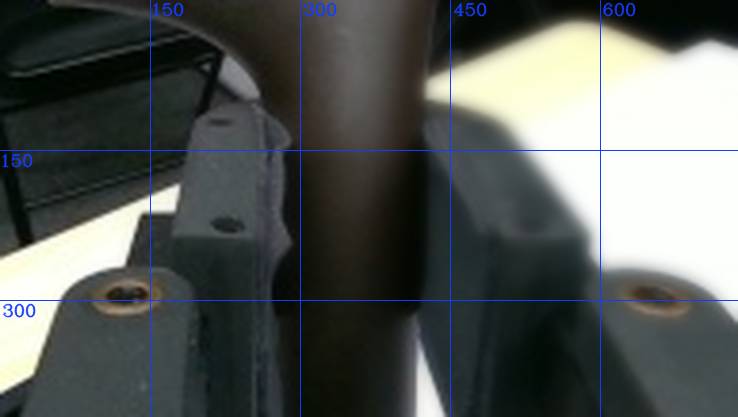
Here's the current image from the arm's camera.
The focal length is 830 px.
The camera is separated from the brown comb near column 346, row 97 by 10 cm.
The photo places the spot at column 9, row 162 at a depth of 110 cm.
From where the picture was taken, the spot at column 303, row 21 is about 9 cm away.
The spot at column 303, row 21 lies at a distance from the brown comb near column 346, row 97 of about 1 cm.
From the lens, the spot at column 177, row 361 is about 7 cm away.
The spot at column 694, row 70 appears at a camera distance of 54 cm.
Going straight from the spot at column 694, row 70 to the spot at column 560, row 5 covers 99 cm.
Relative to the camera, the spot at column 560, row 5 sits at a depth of 149 cm.
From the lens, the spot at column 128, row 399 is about 6 cm away.
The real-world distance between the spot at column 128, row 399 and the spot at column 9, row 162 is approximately 114 cm.
